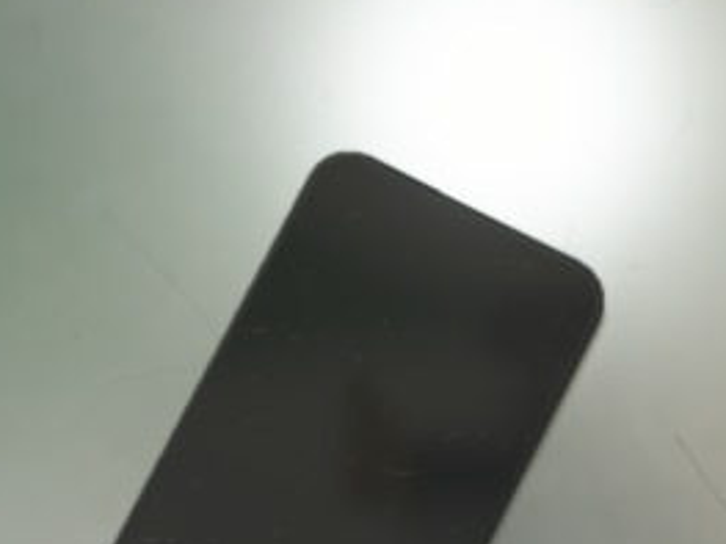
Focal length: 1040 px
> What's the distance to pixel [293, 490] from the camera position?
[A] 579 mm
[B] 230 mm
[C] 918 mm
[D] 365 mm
B
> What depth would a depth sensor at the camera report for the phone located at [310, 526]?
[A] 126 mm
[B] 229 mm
B
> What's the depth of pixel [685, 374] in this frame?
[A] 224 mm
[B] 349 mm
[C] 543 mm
A
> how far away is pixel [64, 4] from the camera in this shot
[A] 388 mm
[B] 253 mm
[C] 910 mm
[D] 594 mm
B
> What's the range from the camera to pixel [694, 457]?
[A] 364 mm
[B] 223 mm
B
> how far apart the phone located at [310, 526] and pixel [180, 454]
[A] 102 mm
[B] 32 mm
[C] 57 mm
B
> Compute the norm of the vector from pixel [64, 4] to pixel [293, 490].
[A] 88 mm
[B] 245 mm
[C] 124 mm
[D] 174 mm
C
